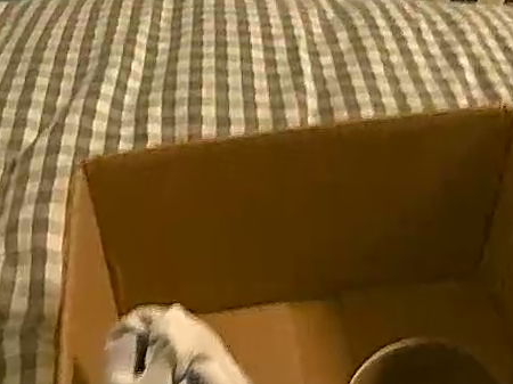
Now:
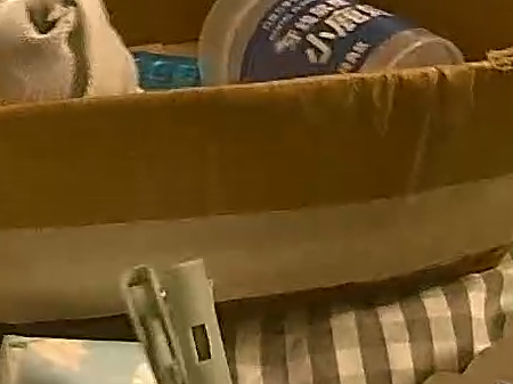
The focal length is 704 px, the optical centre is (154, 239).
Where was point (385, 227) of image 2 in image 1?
out of view
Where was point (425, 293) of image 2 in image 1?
out of view
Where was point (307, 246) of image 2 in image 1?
out of view
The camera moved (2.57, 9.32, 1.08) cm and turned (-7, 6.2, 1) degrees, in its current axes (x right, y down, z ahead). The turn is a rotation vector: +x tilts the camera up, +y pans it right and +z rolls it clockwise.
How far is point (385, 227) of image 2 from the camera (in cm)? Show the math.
In image 1: out of view, so can't triangulate
Depth by eye ≈ 22.0 cm
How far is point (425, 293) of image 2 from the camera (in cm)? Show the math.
In image 1: out of view, so can't triangulate
Depth by eye ≈ 25.8 cm
